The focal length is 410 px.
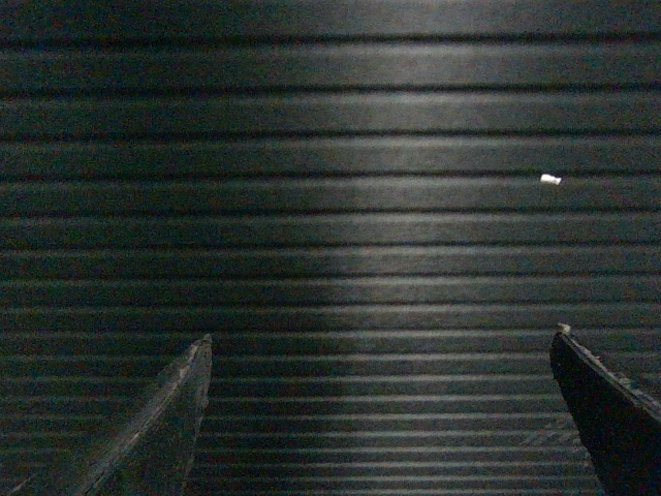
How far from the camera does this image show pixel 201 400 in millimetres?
94

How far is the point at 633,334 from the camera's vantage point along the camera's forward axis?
0.30 m

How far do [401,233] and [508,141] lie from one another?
3.18 inches

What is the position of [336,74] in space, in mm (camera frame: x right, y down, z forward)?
(-2, -95, 215)

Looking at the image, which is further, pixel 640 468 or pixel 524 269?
pixel 524 269

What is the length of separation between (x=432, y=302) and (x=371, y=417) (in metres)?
0.13

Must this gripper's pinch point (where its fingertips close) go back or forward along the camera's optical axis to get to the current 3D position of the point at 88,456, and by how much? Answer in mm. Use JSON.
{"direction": "back", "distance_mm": 36}

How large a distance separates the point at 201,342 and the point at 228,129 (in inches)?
6.40

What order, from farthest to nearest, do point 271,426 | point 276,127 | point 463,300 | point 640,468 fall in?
1. point 271,426
2. point 463,300
3. point 276,127
4. point 640,468

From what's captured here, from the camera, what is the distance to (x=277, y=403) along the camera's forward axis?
0.34 m

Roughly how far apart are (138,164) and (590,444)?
9.61 inches

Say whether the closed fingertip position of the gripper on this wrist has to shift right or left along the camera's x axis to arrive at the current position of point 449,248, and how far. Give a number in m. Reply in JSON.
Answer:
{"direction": "right", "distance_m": 0.062}

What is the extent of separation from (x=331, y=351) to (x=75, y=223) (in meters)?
0.19

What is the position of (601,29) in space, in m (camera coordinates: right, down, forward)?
(0.131, -0.114, 0.207)

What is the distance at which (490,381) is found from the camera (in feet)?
1.08

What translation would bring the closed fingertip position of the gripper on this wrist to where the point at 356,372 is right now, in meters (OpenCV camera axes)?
(0.004, 0.068, 0.222)

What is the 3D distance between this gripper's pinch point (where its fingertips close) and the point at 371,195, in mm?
158

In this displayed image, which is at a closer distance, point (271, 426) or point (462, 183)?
point (462, 183)

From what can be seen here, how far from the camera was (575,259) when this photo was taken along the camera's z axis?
10.75 inches

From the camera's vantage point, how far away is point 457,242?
0.878 feet

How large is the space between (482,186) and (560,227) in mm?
61

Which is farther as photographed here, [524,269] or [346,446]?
[346,446]

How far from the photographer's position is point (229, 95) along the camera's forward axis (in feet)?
0.72

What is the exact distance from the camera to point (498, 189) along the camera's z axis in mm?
248

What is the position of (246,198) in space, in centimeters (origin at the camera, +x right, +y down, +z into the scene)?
(-5.6, -3.4, 24.8)

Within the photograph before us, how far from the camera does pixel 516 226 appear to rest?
261 mm

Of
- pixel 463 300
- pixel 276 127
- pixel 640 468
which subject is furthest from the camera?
pixel 463 300
